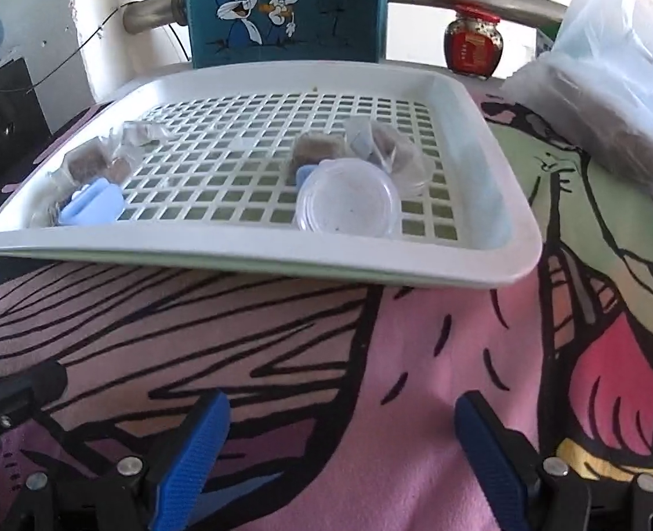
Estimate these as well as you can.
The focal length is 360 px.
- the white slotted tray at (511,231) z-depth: 0.128 m
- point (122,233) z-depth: 0.129 m
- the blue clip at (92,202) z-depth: 0.171 m
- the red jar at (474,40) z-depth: 0.375 m
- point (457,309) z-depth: 0.145 m
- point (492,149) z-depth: 0.176 m
